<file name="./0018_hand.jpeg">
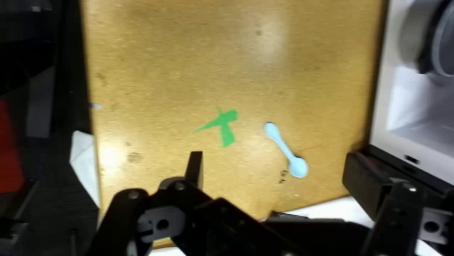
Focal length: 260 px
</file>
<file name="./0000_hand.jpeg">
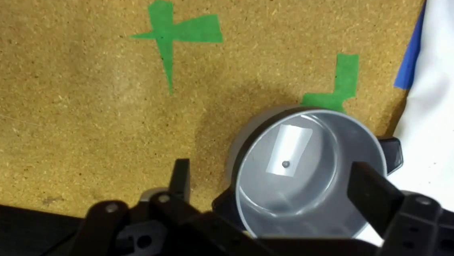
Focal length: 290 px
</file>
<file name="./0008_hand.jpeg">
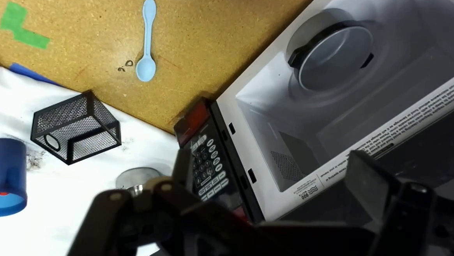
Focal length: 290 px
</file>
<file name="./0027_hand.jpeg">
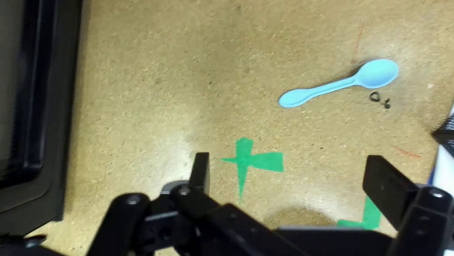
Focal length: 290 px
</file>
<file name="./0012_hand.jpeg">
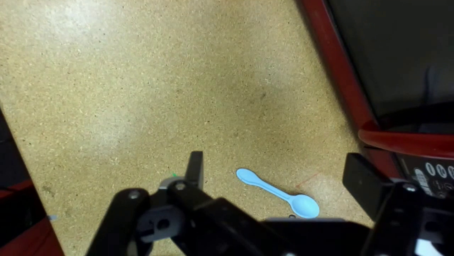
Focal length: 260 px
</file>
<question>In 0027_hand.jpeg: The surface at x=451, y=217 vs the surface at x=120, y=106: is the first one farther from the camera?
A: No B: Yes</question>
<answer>A: No</answer>
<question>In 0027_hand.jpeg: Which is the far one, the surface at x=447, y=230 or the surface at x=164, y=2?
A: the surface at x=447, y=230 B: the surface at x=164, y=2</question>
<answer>B: the surface at x=164, y=2</answer>
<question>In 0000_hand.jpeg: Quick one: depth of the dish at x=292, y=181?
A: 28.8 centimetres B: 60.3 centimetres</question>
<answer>A: 28.8 centimetres</answer>
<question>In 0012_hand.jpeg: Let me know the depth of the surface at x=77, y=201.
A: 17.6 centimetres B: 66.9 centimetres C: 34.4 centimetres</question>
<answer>C: 34.4 centimetres</answer>
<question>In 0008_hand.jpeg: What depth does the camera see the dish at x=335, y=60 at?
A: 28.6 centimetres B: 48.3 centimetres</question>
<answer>B: 48.3 centimetres</answer>
